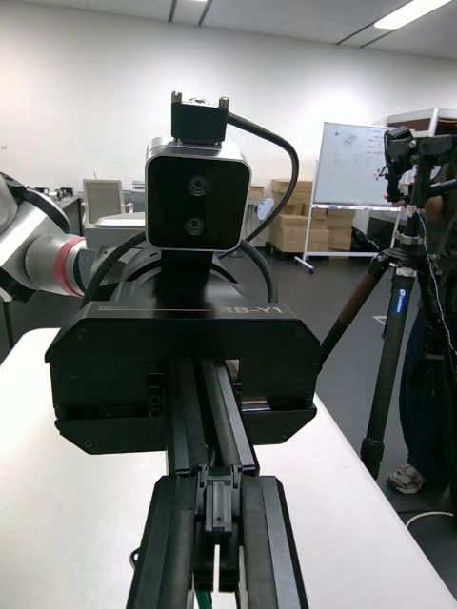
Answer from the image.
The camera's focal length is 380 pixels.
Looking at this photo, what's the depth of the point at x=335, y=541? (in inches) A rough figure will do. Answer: 20 in from the camera.
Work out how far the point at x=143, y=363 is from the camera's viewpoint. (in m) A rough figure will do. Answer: It's 0.15 m away.
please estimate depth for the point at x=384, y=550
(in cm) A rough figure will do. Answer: It's roughly 50 cm from the lens.
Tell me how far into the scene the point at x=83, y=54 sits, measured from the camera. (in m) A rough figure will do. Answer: It's roughly 4.17 m from the lens.
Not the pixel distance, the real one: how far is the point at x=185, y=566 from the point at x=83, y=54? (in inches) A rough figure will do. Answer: roughly 207 in
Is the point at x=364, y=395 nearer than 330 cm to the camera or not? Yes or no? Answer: yes
